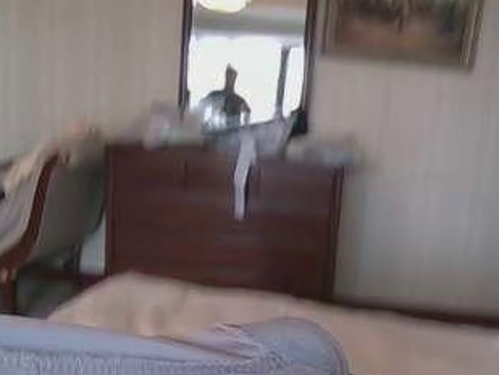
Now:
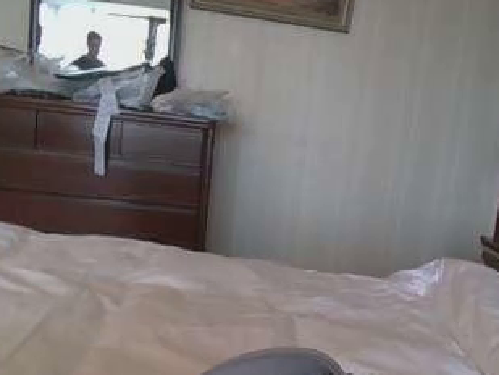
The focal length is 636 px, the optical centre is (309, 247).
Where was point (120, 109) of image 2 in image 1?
[257, 157]
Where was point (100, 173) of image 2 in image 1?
[240, 214]
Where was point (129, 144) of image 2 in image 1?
[266, 188]
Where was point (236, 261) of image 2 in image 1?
[362, 319]
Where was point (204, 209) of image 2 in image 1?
[333, 246]
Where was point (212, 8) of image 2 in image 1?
[340, 56]
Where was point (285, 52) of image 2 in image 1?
[409, 93]
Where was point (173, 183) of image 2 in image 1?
[305, 222]
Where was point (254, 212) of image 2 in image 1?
[379, 245]
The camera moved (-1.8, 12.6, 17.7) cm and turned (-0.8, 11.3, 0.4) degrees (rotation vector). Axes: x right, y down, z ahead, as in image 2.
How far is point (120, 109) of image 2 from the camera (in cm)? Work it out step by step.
In image 1: (257, 157)
Lens distortion: small
Without the rotation = (257, 157) rotated by (0.8, -11.3, -0.4) degrees = (126, 145)
Shift in y = 145 − 109 = 36 px
Pixels from centre = 145 − 247 = -102 px
Depth = (focal length × move down − pixels from centre × move ahead) ÷ shift = (636 × 12.6 − (-102) × 17.7) ÷ 36 = (8013.6 − (-1805.4)) ÷ 36 = 9819 ÷ 36 = 272.8 cm
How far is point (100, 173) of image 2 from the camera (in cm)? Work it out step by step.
In image 1: (240, 214)
Lens distortion: small
Without the rotation = (240, 214) rotated by (0.8, -11.3, -0.4) degrees = (108, 204)
Shift in y = 204 − 173 = 31 px
Pixels from centre = 204 − 247 = -43 px
Depth = (focal length × move down − pixels from centre × move ahead) ÷ shift = (636 × 12.6 − (-43) × 17.7) ÷ 31 = (8013.6 − (-761.1)) ÷ 31 = 8774.7 ÷ 31 = 283.1 cm
